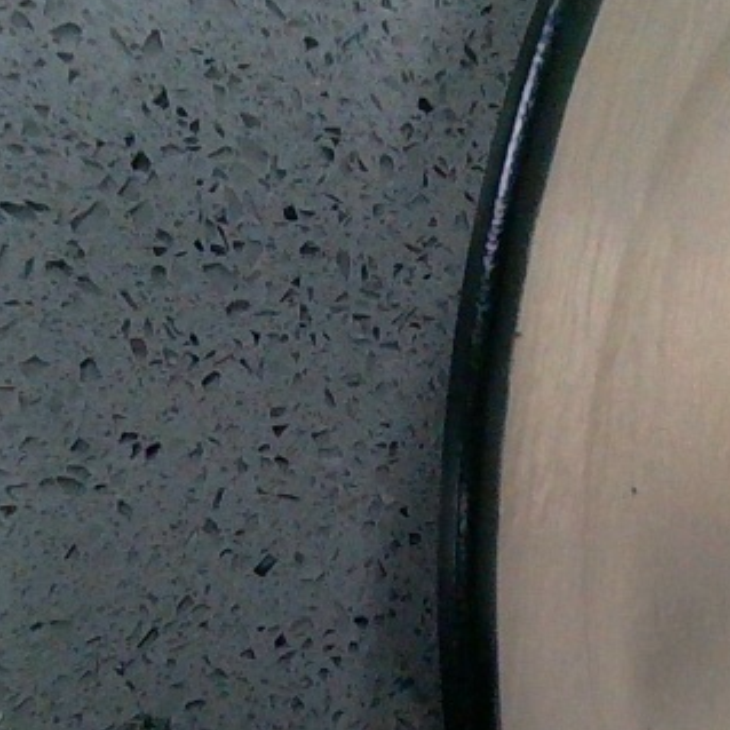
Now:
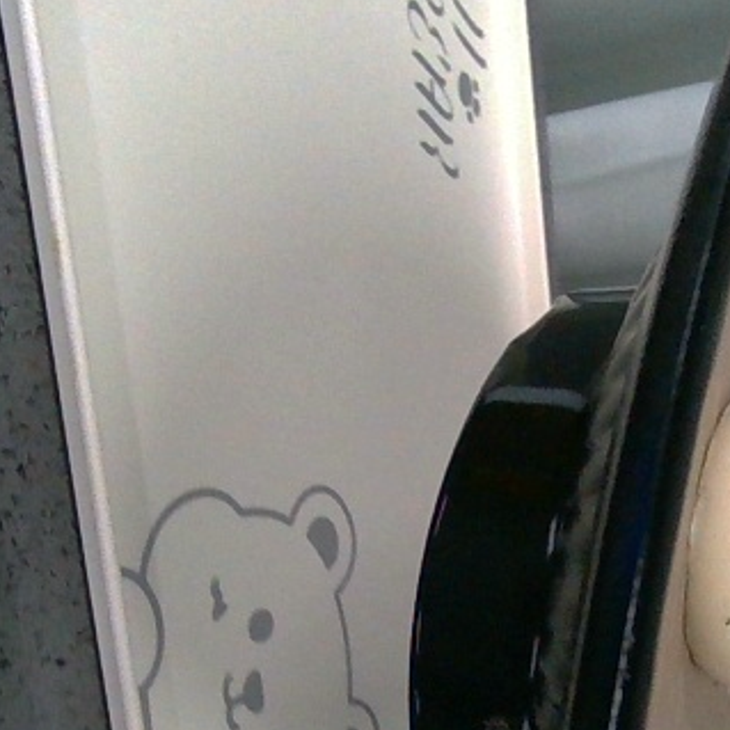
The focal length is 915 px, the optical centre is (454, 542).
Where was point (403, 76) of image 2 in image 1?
out of view
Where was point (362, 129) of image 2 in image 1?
out of view
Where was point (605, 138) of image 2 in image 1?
out of view
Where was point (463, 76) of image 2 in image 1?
out of view
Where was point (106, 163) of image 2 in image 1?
out of view
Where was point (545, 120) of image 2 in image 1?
out of view
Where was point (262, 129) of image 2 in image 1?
out of view
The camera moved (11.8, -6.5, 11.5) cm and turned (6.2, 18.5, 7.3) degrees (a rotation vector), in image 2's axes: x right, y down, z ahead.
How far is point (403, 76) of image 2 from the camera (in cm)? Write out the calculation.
Match in image 1: out of view, so can't triangulate
Depth ≈ 32.7 cm
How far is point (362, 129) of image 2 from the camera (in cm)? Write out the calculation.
Match in image 1: out of view, so can't triangulate
Depth ≈ 30.2 cm
